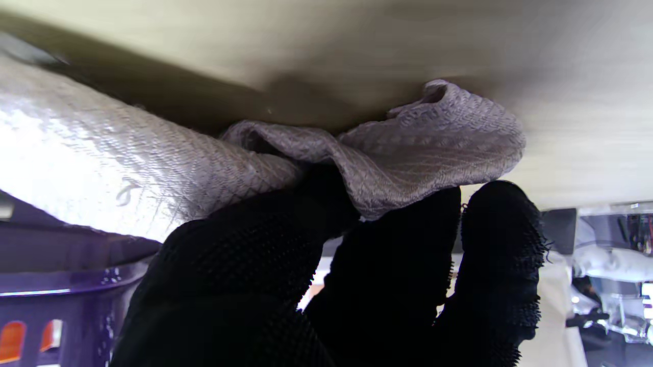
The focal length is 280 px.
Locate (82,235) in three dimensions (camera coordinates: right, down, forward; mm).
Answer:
(-154, 31, 182)

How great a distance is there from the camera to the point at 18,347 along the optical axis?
157mm

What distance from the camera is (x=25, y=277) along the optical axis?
15.2 cm

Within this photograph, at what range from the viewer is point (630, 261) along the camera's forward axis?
111.7 centimetres

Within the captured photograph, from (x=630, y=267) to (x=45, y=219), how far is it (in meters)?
1.75

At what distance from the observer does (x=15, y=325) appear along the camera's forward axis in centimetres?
15.9

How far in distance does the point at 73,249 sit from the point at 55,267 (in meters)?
0.01

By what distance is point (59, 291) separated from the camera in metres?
0.16

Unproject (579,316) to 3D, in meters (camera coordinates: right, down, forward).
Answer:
(0.574, 0.280, 0.601)

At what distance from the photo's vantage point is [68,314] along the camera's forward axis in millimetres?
170

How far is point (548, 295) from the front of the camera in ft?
1.97

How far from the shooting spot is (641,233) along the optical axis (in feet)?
4.22

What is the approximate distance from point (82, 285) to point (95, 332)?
36 millimetres

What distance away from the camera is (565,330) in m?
0.58

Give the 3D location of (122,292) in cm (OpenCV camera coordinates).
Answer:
(-13.7, 7.3, 19.6)
